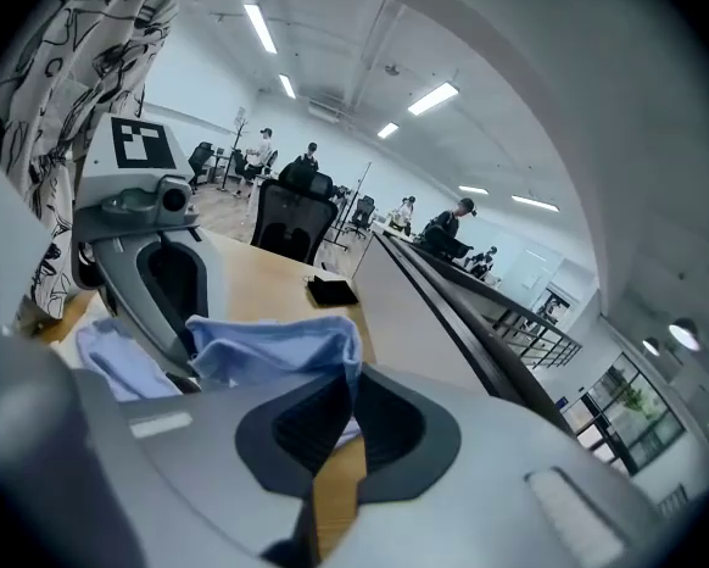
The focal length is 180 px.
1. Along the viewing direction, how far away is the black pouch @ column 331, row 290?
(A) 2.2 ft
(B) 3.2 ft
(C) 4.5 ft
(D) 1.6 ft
(A) 2.2 ft
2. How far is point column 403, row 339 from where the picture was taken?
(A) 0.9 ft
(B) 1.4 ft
(B) 1.4 ft
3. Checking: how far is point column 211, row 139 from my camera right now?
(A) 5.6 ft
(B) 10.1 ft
(B) 10.1 ft
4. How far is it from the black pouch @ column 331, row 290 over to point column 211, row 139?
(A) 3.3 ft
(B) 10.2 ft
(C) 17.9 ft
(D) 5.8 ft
(C) 17.9 ft
